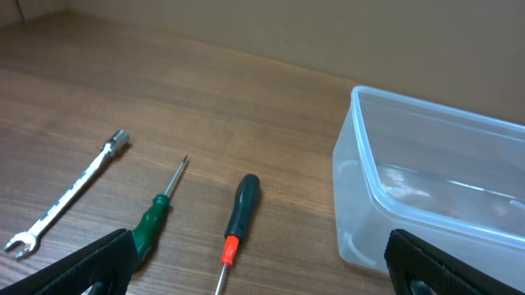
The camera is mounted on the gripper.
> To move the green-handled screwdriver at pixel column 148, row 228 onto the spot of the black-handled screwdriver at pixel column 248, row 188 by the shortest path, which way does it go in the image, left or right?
Right.
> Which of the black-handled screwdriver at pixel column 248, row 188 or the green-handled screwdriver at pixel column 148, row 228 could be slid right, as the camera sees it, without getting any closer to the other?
The black-handled screwdriver.
